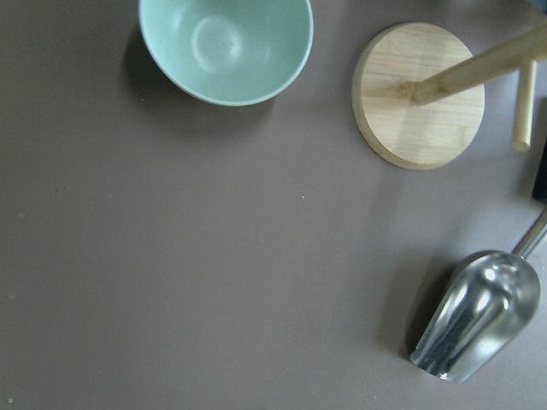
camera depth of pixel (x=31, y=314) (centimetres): 32.1
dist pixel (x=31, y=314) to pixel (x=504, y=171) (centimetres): 48.4
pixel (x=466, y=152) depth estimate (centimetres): 42.4
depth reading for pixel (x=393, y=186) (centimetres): 40.2
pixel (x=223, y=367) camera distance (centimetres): 36.0
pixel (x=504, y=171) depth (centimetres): 43.6
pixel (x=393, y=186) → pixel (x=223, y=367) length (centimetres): 24.0
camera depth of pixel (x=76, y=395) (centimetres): 32.9
